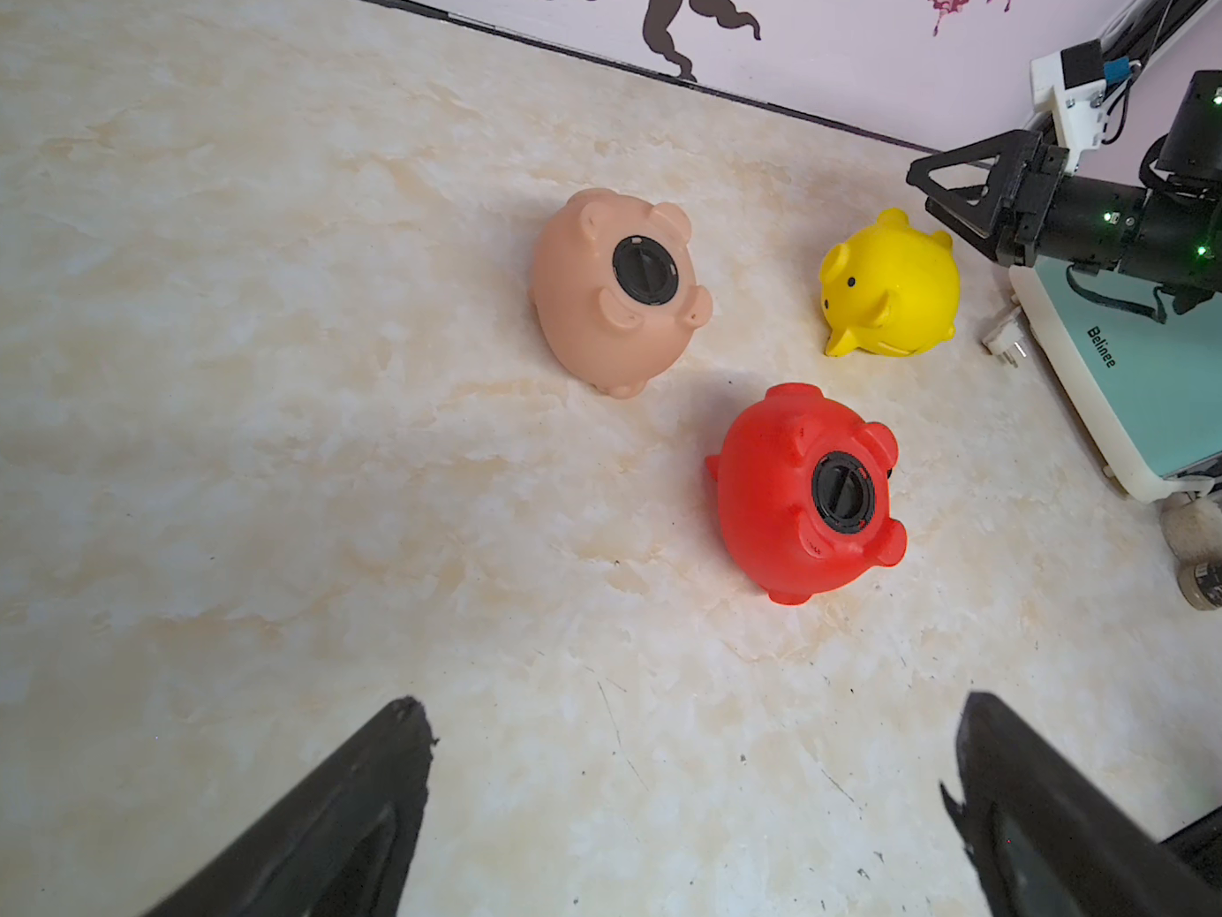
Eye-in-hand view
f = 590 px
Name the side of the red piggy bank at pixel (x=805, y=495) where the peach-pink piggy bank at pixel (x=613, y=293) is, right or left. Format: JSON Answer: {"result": "left"}
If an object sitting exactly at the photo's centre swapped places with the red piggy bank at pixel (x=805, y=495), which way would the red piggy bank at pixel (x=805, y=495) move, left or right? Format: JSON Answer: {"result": "left"}
